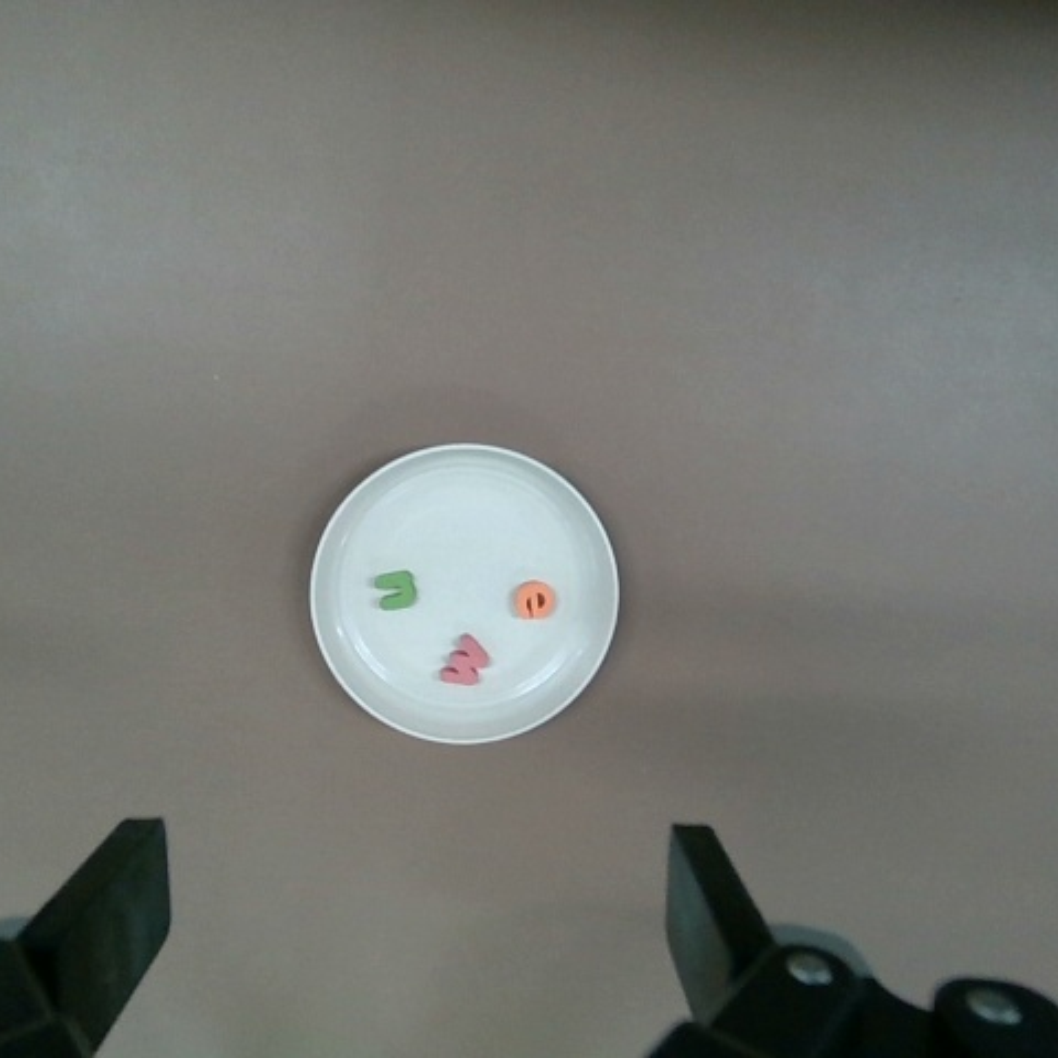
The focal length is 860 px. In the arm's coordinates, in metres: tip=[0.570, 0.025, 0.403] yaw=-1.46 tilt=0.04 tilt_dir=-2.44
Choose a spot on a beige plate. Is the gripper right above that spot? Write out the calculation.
Beige plate: pixel (466, 497)
Spot straight below the gripper: (446, 533)
Offset right in the image ≈ 0.014 m
Offset up in the image ≈ 0.025 m
Image right, in the arm's axes = (cos(yaw), sin(yaw)) = (cos(-1.46), sin(-1.46)) = (0.111, -0.994)
Image up, in the arm's axes = (-sin(yaw), cos(yaw)) = (0.994, 0.111)
Move = offset right * image right + offset up * image up = 0.014 * (0.111, -0.994) + 0.025 * (0.994, 0.111) = (0.026, -0.011) m
Goal = tip + move = (0.570, 0.025) + (0.026, -0.011) = (0.596, 0.014) m
Length of the move = sqrt(0.026^2 + (-0.011)^2) = 0.028 m
Lined up (within 0.02 m)? 0.028 >= 0.02, so no
